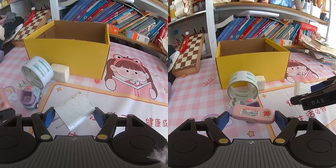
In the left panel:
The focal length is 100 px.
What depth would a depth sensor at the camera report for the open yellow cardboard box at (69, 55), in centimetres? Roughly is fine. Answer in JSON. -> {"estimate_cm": 24}
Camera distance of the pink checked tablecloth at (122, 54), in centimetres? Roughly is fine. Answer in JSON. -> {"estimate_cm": 40}
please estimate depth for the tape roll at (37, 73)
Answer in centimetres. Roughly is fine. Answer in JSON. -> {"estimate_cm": 20}
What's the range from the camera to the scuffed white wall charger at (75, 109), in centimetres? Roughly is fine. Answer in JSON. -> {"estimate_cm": 13}
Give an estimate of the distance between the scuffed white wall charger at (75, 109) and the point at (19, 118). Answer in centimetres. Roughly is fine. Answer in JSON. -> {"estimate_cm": 8}
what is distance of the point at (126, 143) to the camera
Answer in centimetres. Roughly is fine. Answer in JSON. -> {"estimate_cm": 5}
